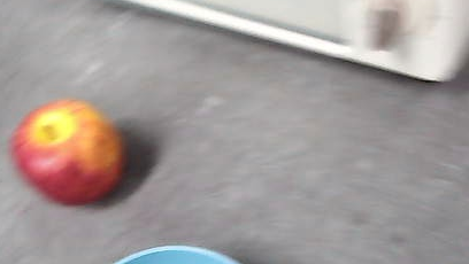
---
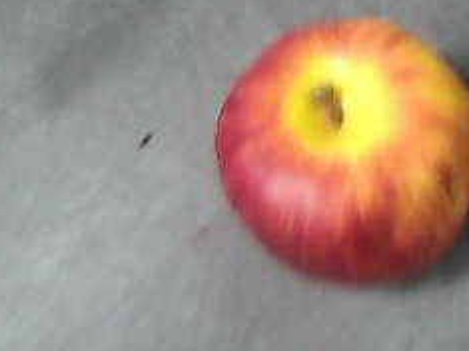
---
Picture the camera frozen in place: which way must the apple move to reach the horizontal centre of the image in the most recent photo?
left
